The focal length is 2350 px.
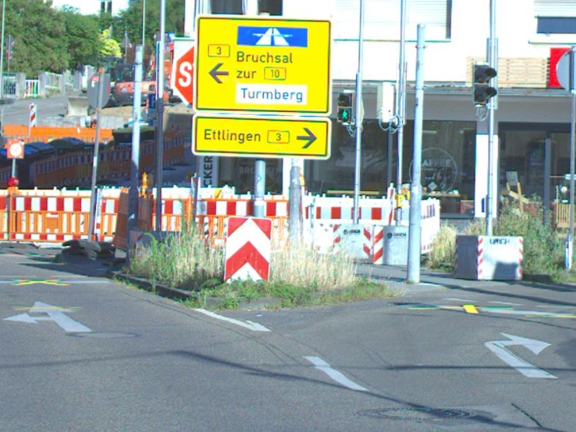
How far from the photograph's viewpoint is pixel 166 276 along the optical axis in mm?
30736

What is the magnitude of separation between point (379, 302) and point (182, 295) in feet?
8.53

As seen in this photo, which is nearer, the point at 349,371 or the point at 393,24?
the point at 349,371

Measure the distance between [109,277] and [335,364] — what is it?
44.9ft

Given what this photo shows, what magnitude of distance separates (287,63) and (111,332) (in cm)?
760

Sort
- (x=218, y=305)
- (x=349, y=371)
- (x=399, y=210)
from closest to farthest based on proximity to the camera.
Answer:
(x=349, y=371)
(x=218, y=305)
(x=399, y=210)

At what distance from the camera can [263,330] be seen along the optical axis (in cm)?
2236

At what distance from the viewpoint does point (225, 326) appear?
23.1m

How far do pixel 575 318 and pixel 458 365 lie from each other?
648 cm

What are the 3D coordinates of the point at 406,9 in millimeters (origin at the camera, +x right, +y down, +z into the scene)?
(2505, -4326, 49534)

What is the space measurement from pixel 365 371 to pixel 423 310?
296 inches

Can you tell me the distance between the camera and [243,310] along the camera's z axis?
2601 centimetres

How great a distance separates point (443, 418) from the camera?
48.9 feet

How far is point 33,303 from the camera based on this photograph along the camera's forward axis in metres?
26.1

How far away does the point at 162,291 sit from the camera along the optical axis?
2952 centimetres

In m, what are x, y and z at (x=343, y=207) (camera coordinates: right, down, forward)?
(1.08, -0.17, 45.76)

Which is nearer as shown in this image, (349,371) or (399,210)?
(349,371)

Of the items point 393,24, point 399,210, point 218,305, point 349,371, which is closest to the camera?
point 349,371

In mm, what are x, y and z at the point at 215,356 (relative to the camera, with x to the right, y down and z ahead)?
(-611, 1163, 19724)

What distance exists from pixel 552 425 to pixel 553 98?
33562mm

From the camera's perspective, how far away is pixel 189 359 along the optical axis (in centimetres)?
1928

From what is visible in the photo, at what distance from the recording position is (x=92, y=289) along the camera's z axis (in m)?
29.6
